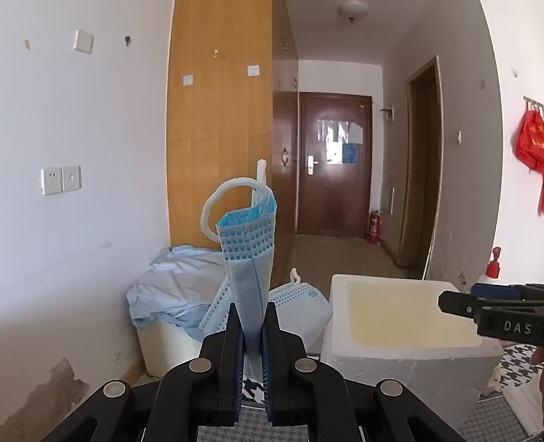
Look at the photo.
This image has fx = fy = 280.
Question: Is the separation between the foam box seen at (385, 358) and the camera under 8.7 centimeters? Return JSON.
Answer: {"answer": false}

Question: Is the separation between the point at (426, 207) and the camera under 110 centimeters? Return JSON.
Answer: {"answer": false}

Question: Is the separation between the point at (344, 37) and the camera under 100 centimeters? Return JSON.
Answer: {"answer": false}

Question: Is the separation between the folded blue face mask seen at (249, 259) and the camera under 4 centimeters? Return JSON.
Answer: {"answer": false}

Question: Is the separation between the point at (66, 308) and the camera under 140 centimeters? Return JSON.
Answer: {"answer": true}

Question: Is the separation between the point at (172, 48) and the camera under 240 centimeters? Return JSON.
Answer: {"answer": true}

